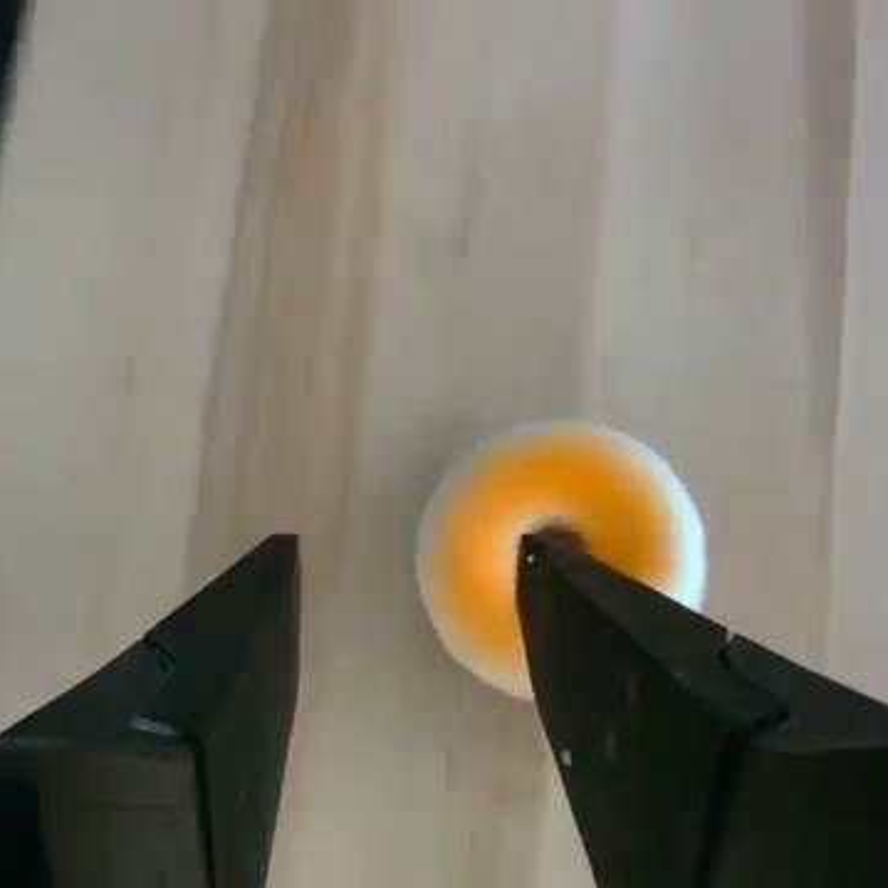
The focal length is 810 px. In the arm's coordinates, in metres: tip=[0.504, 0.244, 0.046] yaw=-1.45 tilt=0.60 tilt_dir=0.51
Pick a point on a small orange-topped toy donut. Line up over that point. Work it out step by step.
Small orange-topped toy donut: at (614, 500)
Where the gripper would land: (450, 584)
Error right in the image: about 0.026 m
Error up in the image: about 0.013 m
Image right, in the arm's axes = (cos(yaw), sin(yaw)) = (cos(-1.45), sin(-1.45)) = (0.121, -0.993)
Image up, in the arm's axes = (-sin(yaw), cos(yaw)) = (0.993, 0.121)
Move = error right * image right + error up * image up = 0.026 * (0.121, -0.993) + 0.013 * (0.993, 0.121) = (0.016, -0.024) m
New position = tip + move = (0.504, 0.244) + (0.016, -0.024) = (0.520, 0.220) m
Distance to move = sqrt(0.016^2 + (-0.024)^2) = 0.029 m
Lined up to begin with (within 0.02 m)? 0.029 >= 0.02, so no
